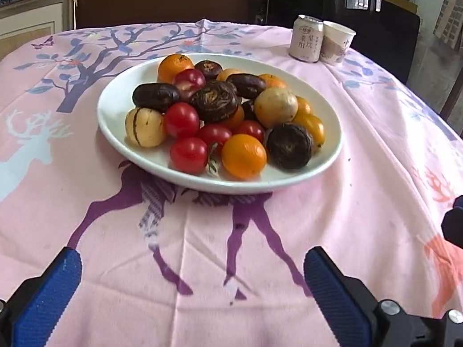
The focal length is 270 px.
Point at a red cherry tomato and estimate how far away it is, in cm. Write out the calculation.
Location: (189, 153)
Opposite edges: (170, 155), (208, 155)
Apparent span = 208 − 170 = 38 px
Actual span ≈ 3.0 cm
Depth = focal length × actual span / apparent span = 270 × 3.0 / 38 = 21.3 cm
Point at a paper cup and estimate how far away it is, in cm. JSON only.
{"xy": [338, 36], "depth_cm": 43.9}
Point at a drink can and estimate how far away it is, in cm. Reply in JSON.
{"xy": [308, 30], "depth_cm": 44.3}
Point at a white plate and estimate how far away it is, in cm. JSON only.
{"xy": [115, 102], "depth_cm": 27.6}
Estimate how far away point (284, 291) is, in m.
0.162
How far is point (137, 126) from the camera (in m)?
0.224
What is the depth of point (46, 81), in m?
0.374
